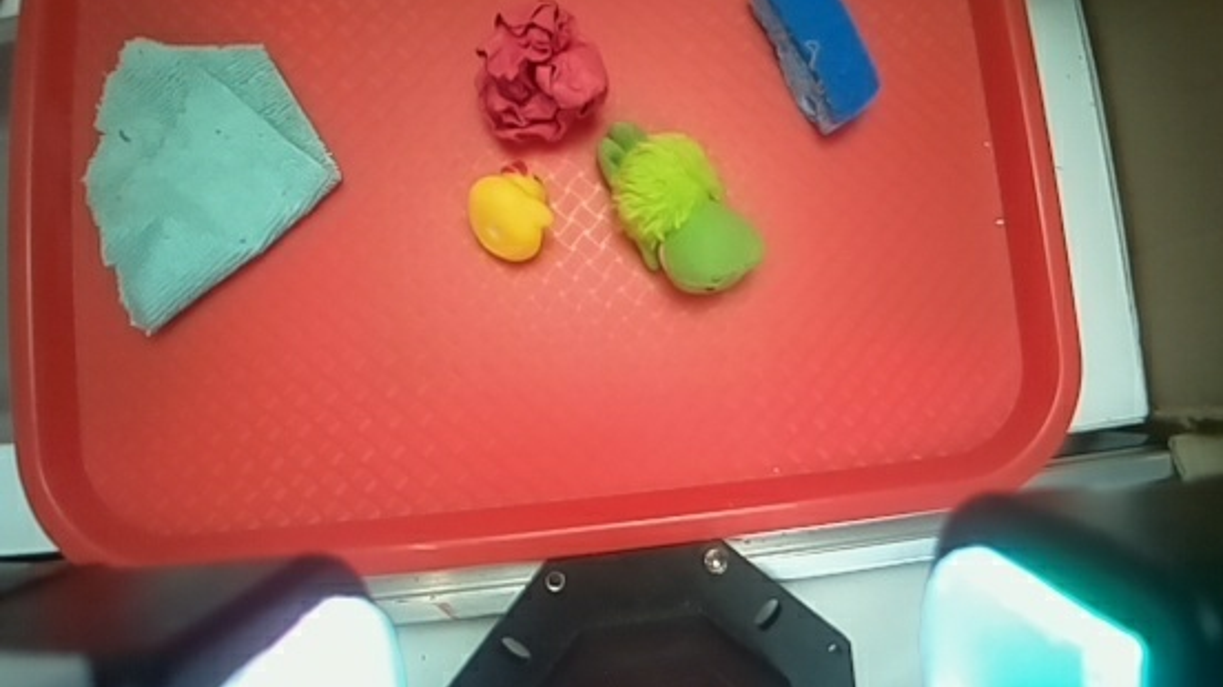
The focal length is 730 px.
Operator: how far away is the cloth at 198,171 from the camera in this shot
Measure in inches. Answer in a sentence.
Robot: The cloth at 198,171 has a depth from the camera of 10.1 inches.
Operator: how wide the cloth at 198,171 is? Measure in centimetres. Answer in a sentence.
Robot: The span of the cloth at 198,171 from edge to edge is 8.6 centimetres.
